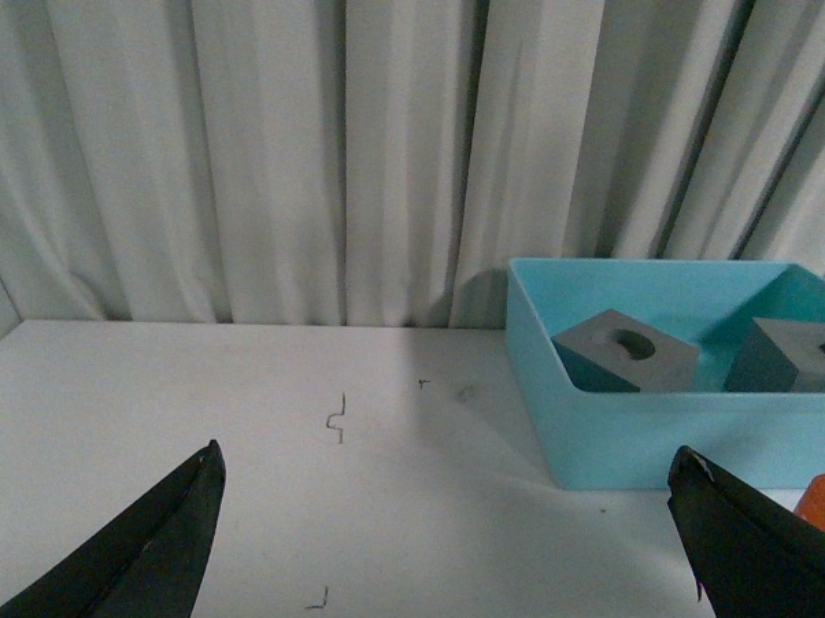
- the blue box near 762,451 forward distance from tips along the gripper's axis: 0.234 metres
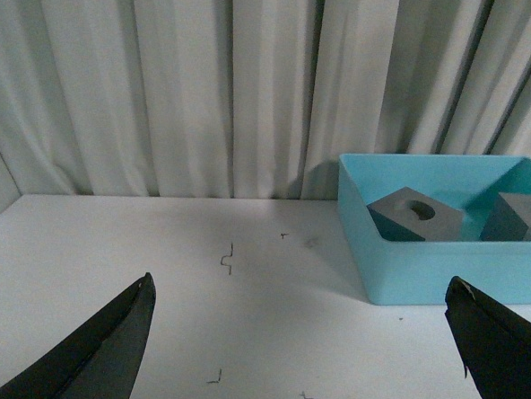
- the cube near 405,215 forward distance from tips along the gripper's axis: 0.309 metres
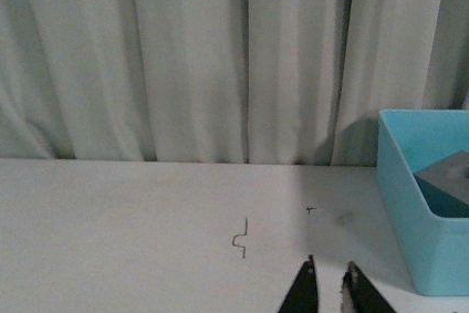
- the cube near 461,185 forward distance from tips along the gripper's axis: 0.310 metres
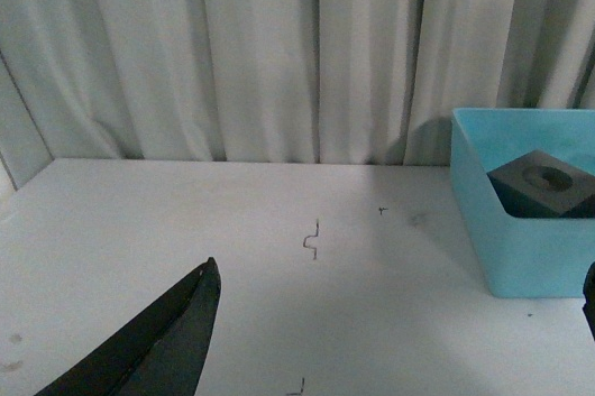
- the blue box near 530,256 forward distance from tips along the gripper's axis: 0.229 metres
